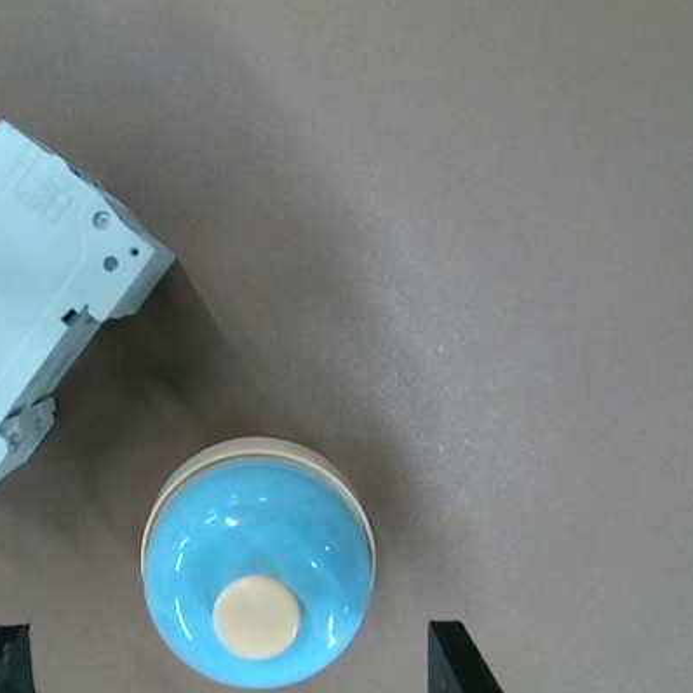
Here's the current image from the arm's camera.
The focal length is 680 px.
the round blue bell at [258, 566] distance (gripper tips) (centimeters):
2
